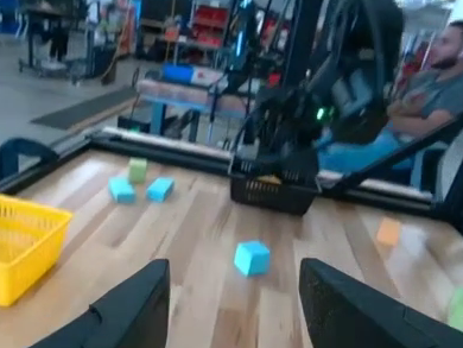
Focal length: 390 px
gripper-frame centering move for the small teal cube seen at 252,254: right by 1.8 in; down by 6.0 in
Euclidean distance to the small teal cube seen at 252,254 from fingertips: 14.2 in
